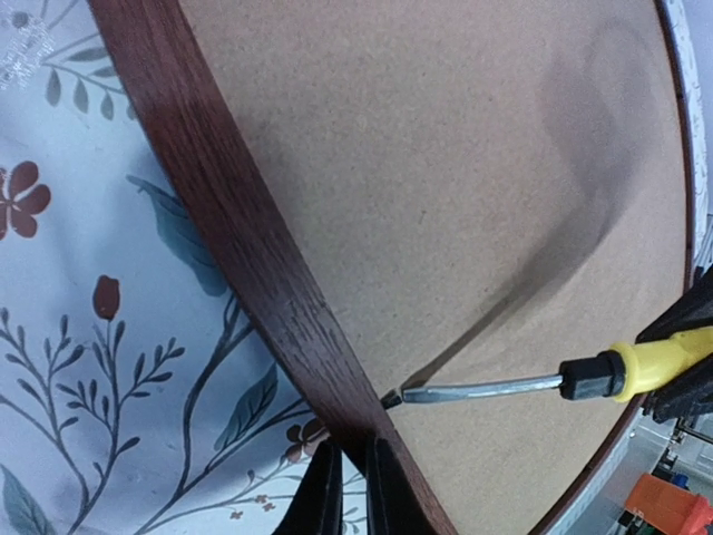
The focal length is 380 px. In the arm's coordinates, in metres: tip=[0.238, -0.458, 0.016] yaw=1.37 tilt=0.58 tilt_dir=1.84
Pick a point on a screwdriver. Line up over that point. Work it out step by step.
Screwdriver: pixel (627, 370)
Going straight down, the gripper lands at: (354, 454)
Gap right in the image: about 0.069 m
Gap up in the image: about 0.020 m
Image right, in the arm's axes = (cos(yaw), sin(yaw)) = (cos(1.37), sin(1.37)) = (0.199, 0.980)
Image up, in the arm's axes = (-sin(yaw), cos(yaw)) = (-0.980, 0.199)
Move = gap right * image right + gap up * image up = 0.069 * (0.199, 0.980) + 0.020 * (-0.980, 0.199) = (-0.006, 0.072) m
Goal = tip + move = (0.238, -0.458) + (-0.006, 0.072) = (0.232, -0.386) m
Length of the move = sqrt((-0.006)^2 + 0.072^2) = 0.072 m
Lined up to begin with (within 0.02 m)? 0.072 >= 0.02, so no
